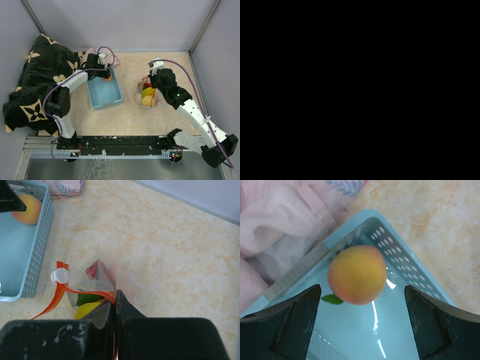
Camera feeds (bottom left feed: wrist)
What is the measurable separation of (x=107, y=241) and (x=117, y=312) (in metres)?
0.368

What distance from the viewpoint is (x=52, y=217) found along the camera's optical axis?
1.428 feet

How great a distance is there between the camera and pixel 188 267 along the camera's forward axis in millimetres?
453

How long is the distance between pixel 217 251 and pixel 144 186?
1.112 feet

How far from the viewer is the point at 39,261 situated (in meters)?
0.372

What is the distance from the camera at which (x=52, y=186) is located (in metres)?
0.416

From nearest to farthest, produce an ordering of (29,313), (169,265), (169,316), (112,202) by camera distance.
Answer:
(29,313) < (169,316) < (169,265) < (112,202)

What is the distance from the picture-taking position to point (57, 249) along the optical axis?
1.345 ft

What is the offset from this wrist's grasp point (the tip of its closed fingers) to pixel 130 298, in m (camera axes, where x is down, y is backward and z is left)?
(0.054, -0.251, -0.031)

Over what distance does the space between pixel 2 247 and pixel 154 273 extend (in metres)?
0.421

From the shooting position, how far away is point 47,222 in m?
0.391

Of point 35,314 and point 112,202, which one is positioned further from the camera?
point 112,202

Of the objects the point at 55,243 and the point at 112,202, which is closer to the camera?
the point at 55,243

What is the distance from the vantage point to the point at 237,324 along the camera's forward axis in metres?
0.425

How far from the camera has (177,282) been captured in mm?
433

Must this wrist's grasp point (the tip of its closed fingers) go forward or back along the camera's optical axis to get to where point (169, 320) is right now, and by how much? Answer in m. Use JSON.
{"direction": "back", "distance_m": 0.115}

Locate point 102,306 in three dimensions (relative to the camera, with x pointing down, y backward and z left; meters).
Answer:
(0.023, -0.097, 0.012)

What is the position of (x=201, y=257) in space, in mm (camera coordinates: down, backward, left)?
(-46, -471, -264)

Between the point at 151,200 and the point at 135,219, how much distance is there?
10.3cm

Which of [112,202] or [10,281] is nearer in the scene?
[10,281]

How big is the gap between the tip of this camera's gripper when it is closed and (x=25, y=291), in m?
0.249

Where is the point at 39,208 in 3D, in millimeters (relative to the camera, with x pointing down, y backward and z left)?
(-161, -372, 207)

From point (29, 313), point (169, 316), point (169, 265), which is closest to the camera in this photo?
point (29, 313)

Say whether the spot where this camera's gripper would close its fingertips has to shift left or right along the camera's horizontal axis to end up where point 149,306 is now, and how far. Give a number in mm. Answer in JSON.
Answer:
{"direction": "right", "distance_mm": 84}

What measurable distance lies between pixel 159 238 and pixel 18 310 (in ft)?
1.439

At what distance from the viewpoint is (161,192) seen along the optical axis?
1.740 feet

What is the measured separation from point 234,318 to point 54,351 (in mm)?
545
